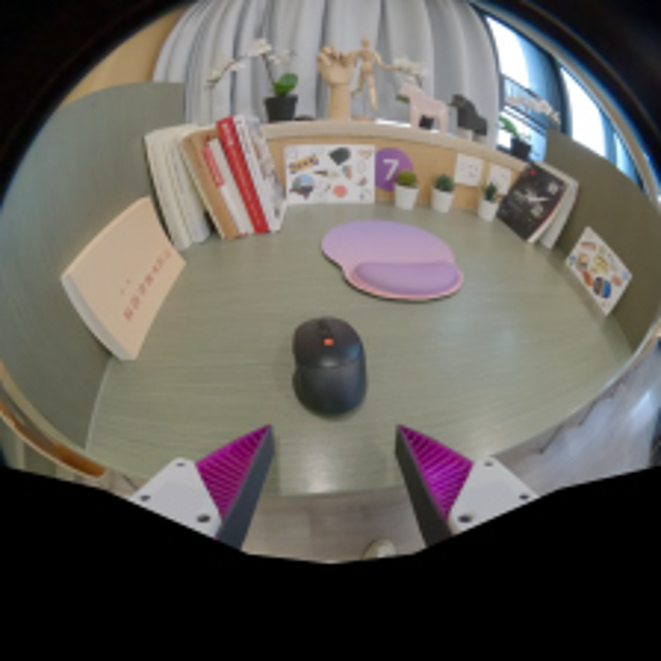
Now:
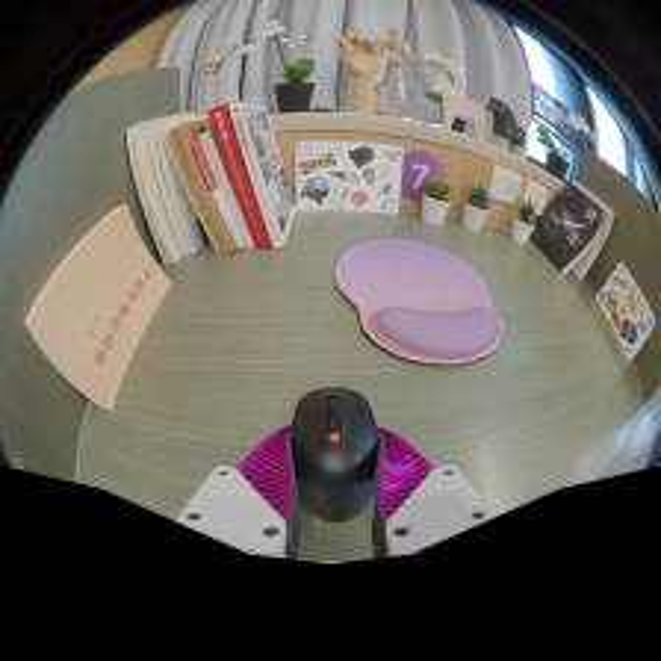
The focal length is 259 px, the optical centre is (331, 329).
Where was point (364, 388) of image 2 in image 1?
[349, 317]
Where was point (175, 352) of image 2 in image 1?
[195, 308]
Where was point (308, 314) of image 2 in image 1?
[302, 273]
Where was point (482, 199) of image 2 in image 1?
[446, 184]
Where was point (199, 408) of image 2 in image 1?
[217, 342]
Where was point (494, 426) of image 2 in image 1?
[461, 344]
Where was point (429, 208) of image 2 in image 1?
[400, 195]
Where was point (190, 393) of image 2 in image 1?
[209, 333]
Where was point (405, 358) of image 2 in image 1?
[381, 296]
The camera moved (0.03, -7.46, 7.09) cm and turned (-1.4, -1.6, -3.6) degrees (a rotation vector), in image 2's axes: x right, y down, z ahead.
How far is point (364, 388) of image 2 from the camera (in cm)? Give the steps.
Match in image 1: (349, 317)
Lens distortion: small
Without the rotation = (349, 317) rotated by (1.4, 1.6, 3.6) degrees = (357, 312)
Shift in y = 312 - 388 = -76 px
Pixels from centre = 312 - 329 = -17 px
Depth = (focal length * move down - pixels from centre * move ahead) / shift = (259 * (-7.46) - (-17) * 7.09) / (-76) = (-1932.14 - (-120.53)) / (-76) = -1811.61 / (-76) = 23.8 cm
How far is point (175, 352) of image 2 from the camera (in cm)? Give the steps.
Match in image 1: (195, 308)
Lens distortion: too large to triangulate
Estimated depth: about 25.4 cm
